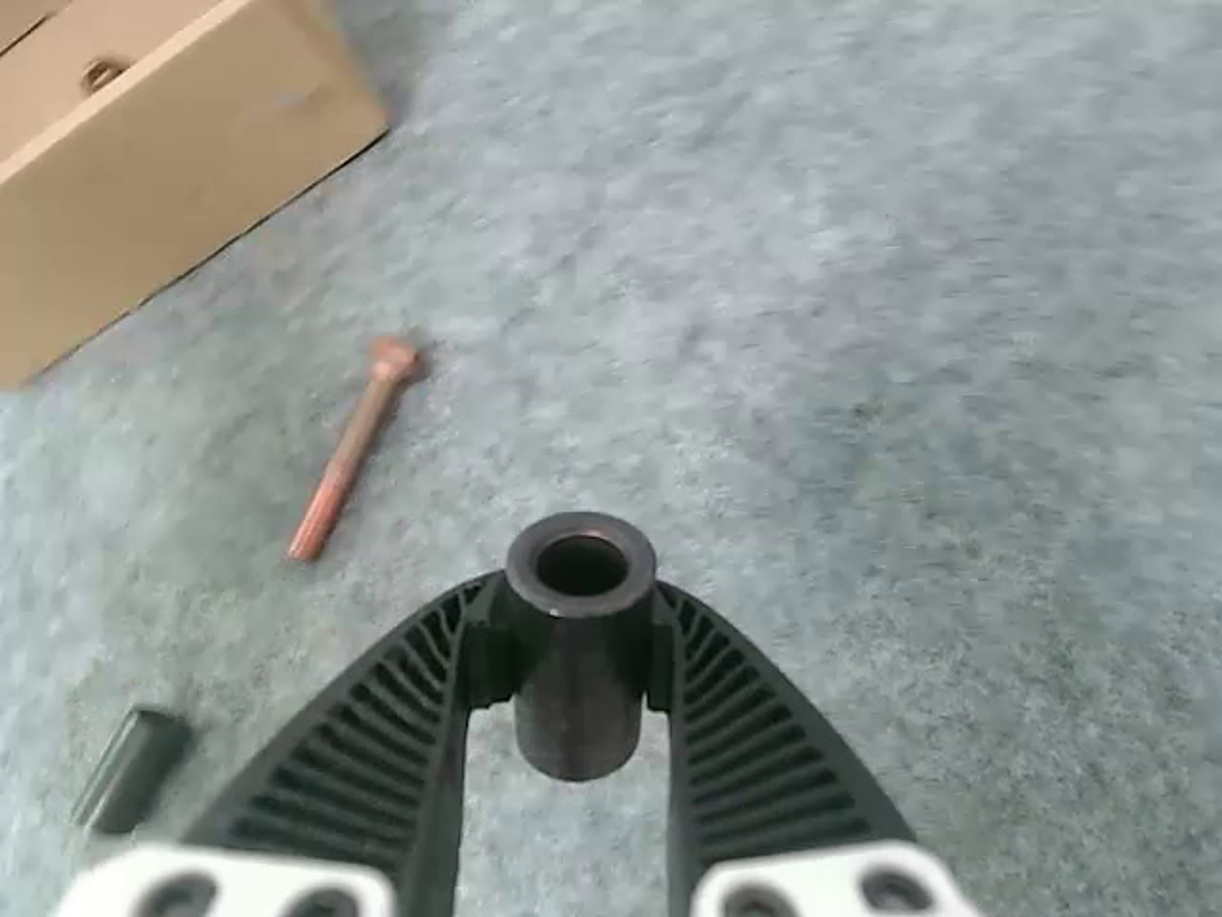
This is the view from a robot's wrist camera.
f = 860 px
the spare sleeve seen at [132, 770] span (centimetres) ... 4
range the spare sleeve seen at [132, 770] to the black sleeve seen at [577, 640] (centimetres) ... 20
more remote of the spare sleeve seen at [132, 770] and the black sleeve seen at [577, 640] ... spare sleeve
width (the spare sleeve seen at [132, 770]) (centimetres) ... 2
